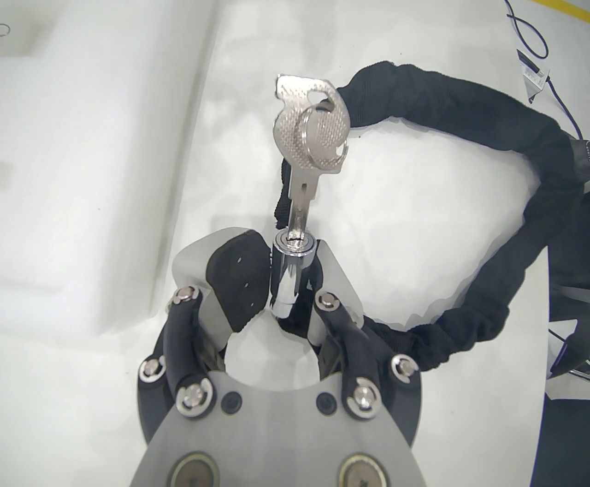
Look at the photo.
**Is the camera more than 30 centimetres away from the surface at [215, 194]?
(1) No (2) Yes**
(1) No

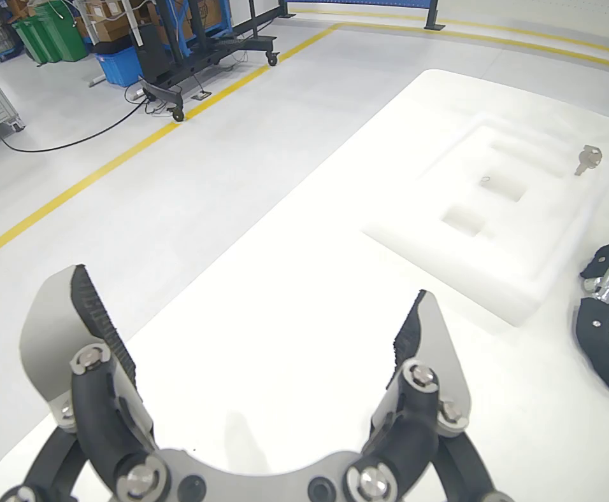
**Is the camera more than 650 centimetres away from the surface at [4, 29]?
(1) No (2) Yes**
(1) No

